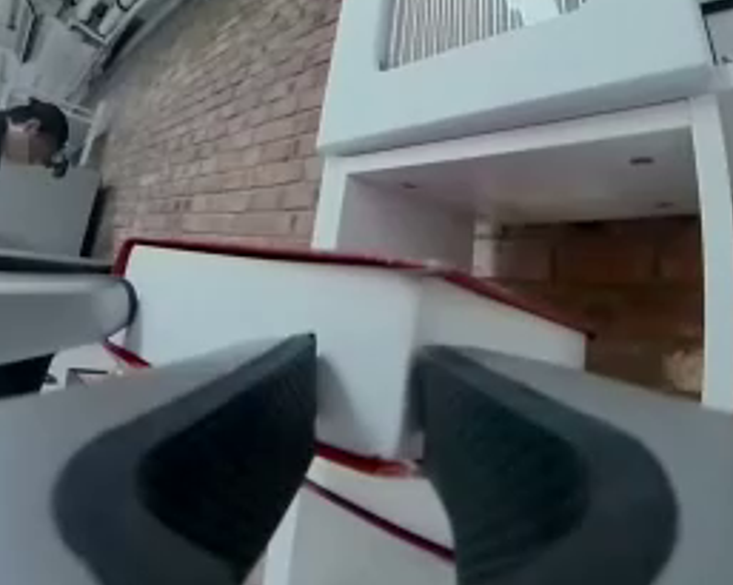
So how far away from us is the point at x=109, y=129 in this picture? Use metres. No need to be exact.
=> 2.26 m
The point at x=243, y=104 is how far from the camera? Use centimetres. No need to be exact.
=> 112 cm
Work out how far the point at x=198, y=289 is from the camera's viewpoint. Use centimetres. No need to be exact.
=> 15 cm
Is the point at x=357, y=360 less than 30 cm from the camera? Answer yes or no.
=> yes
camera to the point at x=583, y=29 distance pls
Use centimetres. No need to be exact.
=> 19 cm
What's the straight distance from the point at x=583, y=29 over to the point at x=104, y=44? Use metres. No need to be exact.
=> 3.30 m
